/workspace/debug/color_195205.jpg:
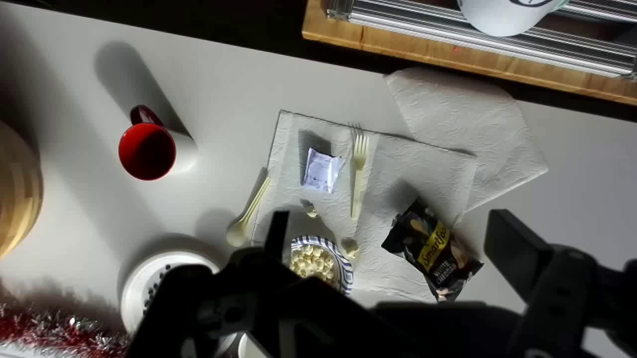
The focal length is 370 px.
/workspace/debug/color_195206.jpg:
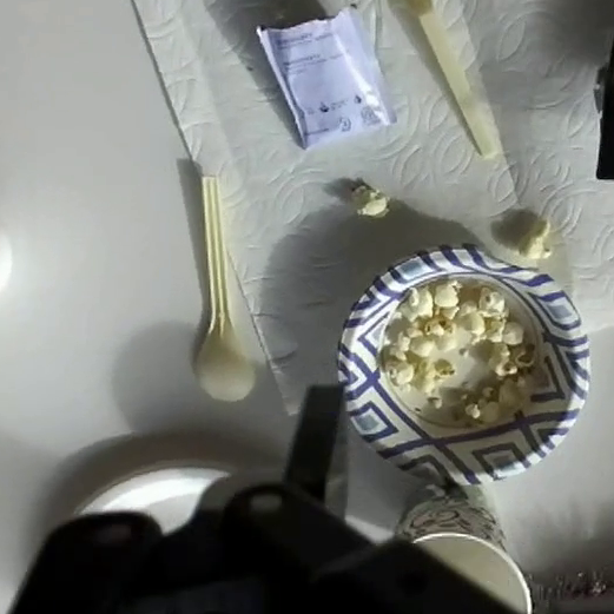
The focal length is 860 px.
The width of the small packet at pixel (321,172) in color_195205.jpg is 58 mm.
